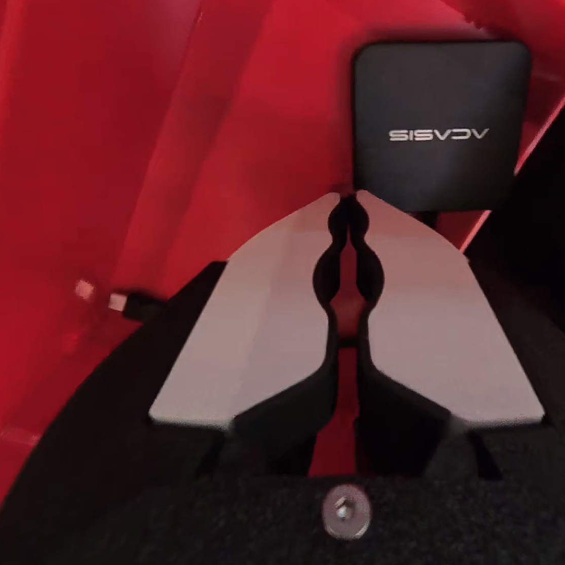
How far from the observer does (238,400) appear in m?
0.071

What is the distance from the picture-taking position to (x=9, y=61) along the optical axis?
0.272ft

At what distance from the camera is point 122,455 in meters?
0.067

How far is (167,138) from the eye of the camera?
0.157m

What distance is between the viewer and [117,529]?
0.056m

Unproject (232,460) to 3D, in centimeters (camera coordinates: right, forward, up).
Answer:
(-0.6, 6.3, -2.4)

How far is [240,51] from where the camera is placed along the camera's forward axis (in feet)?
0.451

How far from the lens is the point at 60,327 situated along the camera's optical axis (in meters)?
0.171

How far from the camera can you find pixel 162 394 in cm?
7.4

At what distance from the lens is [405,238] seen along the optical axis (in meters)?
0.098

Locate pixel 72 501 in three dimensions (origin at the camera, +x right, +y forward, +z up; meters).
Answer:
(-0.026, 0.064, -0.027)

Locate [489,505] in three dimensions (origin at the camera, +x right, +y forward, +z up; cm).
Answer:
(2.6, 5.0, -2.7)
